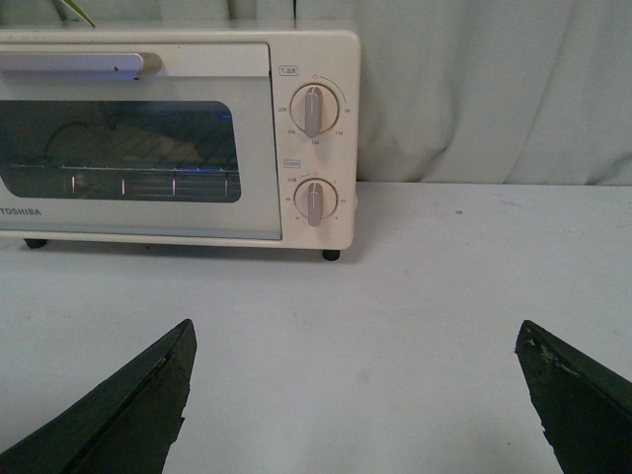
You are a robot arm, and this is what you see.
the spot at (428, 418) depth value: 0.245 meters.
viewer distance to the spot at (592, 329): 0.311 meters.
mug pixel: Not in frame.
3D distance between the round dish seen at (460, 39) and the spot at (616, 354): Round dish not found.
